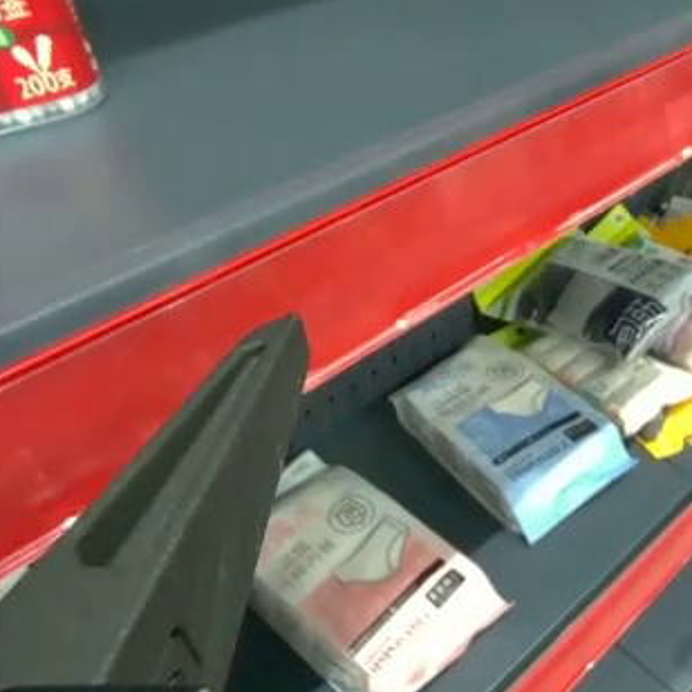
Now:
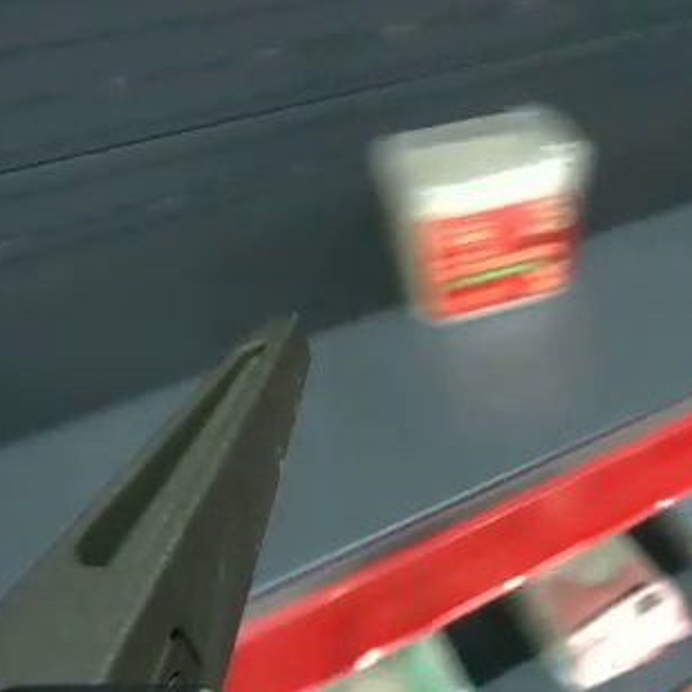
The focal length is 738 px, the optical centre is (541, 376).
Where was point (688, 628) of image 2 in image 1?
[501, 606]
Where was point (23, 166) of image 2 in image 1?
out of view
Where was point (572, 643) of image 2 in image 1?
[360, 659]
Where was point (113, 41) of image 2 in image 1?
out of view
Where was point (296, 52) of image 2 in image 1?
out of view
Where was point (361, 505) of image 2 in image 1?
out of view
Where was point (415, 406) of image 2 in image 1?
out of view
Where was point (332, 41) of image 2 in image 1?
out of view
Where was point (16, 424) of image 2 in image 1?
out of view
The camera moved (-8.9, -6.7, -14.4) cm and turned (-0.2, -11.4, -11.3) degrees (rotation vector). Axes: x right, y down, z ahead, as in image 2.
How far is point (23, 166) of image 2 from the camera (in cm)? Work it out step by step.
In image 1: out of view, so can't triangulate
Depth ≈ 42.4 cm
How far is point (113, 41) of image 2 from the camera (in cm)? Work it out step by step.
In image 1: out of view, so can't triangulate
Depth ≈ 41.1 cm
